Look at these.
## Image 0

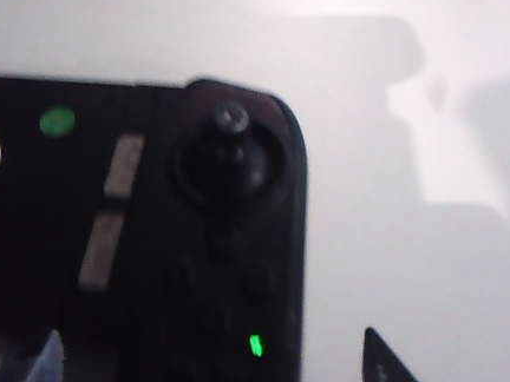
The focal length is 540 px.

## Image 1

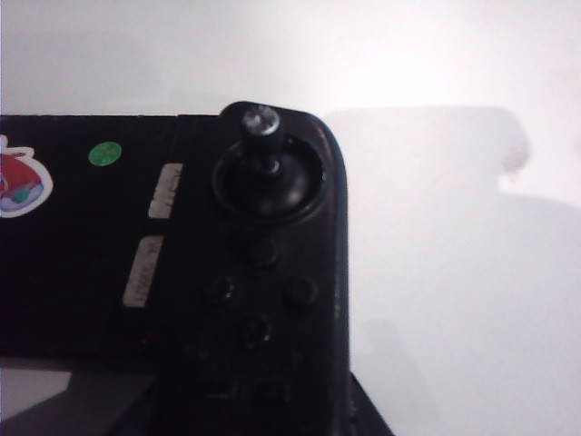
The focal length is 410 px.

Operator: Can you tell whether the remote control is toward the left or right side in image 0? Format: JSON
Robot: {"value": "left"}
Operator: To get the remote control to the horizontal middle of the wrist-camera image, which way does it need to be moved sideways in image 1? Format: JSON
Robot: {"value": "right"}
